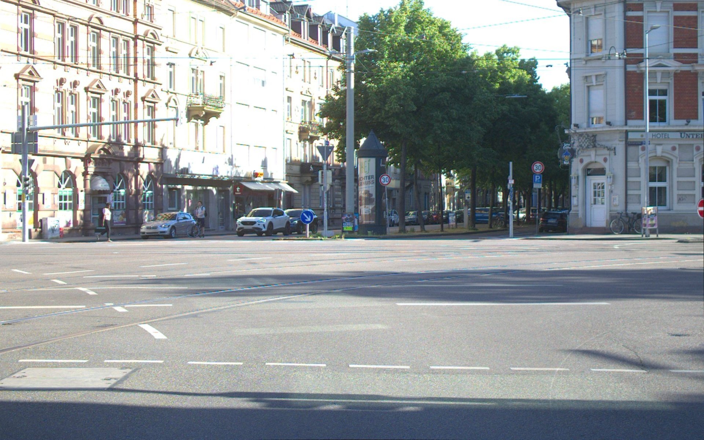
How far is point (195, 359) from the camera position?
36.5 feet

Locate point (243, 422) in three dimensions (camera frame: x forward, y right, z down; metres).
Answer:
(8.23, -0.70, 1.35)

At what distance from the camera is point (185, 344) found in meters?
12.3

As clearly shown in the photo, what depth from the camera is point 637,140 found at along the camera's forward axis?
57484 mm

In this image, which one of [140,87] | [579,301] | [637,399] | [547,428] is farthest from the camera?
[140,87]

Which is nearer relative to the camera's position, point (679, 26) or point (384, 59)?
point (679, 26)

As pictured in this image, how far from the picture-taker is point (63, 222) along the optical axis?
6310 centimetres

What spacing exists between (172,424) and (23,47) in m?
55.0

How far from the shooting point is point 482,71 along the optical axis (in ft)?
227

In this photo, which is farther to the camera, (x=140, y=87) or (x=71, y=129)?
(x=140, y=87)

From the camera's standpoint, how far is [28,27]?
199ft

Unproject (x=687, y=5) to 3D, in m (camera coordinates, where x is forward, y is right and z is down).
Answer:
(57.44, 15.46, -9.53)

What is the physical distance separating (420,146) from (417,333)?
60411 mm

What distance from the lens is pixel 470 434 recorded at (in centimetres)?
797

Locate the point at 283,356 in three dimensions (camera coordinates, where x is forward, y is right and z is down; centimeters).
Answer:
(1151, -60, 128)

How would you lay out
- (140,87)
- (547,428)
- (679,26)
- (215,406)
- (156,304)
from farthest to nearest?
(140,87), (679,26), (156,304), (215,406), (547,428)

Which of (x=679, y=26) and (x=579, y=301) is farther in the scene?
(x=679, y=26)

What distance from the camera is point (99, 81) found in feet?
223

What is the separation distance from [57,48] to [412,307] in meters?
50.3

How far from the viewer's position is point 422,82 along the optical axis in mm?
67905

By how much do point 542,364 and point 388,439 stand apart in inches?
148

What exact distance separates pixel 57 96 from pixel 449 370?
55.4 meters

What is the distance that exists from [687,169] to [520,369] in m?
48.7
